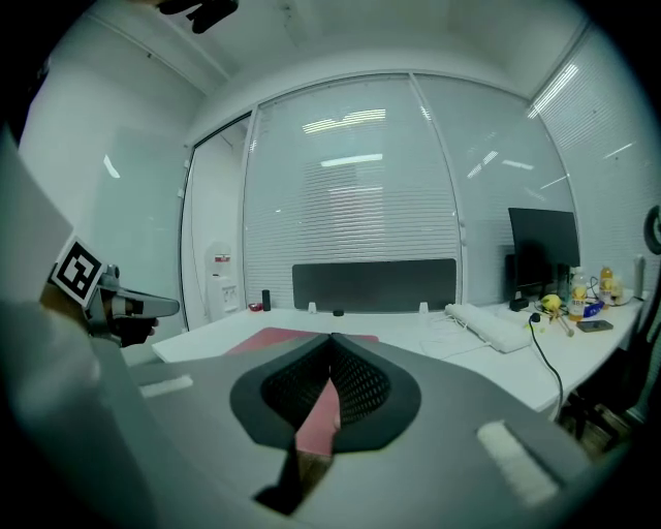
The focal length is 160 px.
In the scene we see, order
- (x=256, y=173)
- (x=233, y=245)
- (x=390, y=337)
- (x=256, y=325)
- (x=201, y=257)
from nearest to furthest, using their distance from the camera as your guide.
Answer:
(x=390, y=337) < (x=256, y=325) < (x=256, y=173) < (x=201, y=257) < (x=233, y=245)

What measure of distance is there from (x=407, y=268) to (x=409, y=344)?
34.5 cm

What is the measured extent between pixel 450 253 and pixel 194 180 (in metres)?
2.637

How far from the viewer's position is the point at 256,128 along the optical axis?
93.3cm

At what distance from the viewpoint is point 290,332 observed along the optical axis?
1.804ft

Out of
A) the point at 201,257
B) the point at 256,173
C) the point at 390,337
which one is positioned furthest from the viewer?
the point at 201,257

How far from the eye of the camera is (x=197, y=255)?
160.4 centimetres

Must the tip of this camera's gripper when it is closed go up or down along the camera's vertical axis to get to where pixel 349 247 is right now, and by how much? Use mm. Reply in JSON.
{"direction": "up", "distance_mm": 107}

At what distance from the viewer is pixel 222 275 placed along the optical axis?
1766mm

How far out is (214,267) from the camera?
1734 millimetres

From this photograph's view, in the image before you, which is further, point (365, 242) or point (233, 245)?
point (233, 245)

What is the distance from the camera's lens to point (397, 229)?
27.72 inches

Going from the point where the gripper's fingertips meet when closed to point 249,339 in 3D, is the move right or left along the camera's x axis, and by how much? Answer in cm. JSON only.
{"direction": "left", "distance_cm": 27.7}

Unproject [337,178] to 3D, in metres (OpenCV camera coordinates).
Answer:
(0.037, -0.426, 0.777)

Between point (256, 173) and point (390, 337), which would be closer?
point (390, 337)

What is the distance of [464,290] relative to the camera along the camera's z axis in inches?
23.75

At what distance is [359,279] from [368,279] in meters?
0.038

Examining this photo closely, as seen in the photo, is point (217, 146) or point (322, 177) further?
point (217, 146)

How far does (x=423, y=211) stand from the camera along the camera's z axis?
0.671m

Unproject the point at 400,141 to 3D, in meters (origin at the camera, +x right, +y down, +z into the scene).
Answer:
(0.380, -0.638, 0.691)

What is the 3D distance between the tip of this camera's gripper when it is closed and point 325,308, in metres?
0.679

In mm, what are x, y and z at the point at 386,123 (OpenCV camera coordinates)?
(325, -778, 706)

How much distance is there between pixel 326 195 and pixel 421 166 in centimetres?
52.1

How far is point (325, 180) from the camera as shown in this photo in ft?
2.599

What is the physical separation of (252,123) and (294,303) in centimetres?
137.3

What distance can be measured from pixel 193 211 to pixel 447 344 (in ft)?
8.171

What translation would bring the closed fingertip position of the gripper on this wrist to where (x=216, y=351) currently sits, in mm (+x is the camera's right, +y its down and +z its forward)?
(-351, 241, 279)
